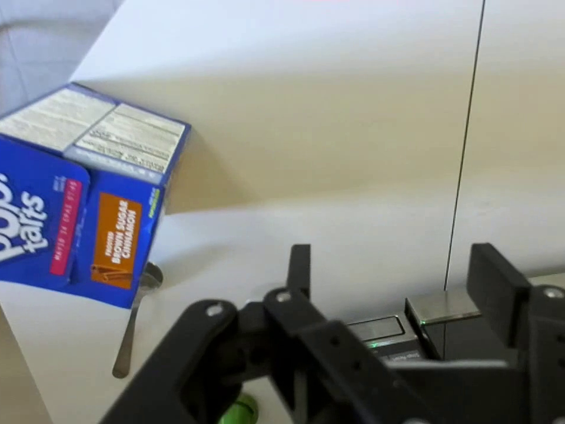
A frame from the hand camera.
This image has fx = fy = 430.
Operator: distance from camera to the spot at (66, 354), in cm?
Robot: Close to 46.8 centimetres.
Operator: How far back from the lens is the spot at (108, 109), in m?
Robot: Roughly 0.336 metres.
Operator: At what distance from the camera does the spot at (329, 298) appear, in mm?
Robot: It's roughly 460 millimetres from the lens.
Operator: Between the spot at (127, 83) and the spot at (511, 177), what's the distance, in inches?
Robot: Looks like 14.2 inches.
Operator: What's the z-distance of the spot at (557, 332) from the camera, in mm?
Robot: Its depth is about 93 millimetres.
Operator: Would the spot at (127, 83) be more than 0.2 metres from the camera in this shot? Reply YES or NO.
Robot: YES
